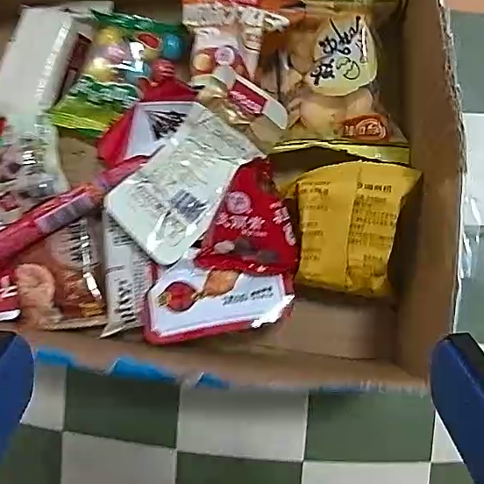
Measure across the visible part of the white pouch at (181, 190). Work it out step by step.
Real size ≈ 8.6 cm
Edges: (133, 240), (239, 132)
Size in the image = √((239 - 133)² + (240 - 132)²) = 151 px
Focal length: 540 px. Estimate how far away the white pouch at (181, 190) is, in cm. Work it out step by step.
Distance from the camera = focal length × real size / size in the image = 540 × 8.6 / 151 = 30.8 cm
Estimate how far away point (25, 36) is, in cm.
35.7
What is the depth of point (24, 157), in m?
0.329
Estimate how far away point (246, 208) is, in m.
0.270
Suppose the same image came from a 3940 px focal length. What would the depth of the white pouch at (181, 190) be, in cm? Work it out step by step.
Distance from the camera = focal length × real size / size in the image = 3940 × 8.6 / 151 = 224.4 cm
